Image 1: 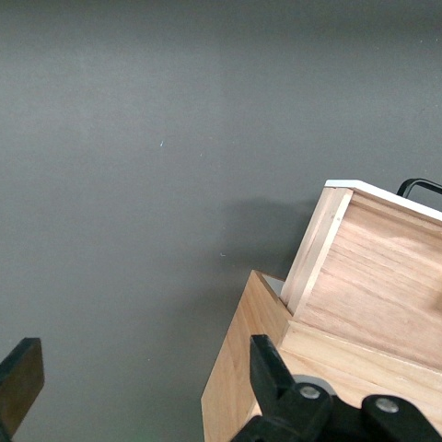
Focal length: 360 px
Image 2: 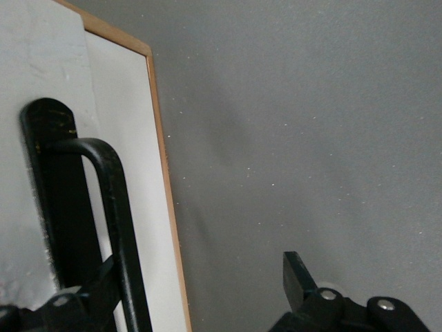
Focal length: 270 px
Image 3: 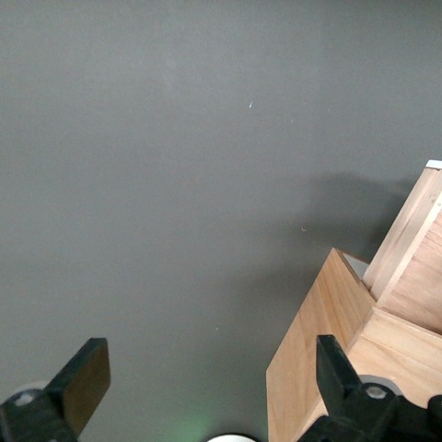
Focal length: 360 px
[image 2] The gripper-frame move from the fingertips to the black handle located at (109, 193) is 4.0 centimetres left, 5.5 centimetres up and 4.0 centimetres back.
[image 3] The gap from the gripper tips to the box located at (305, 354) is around 36.5 centimetres.
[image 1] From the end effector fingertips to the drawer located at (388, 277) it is 42.0 centimetres.
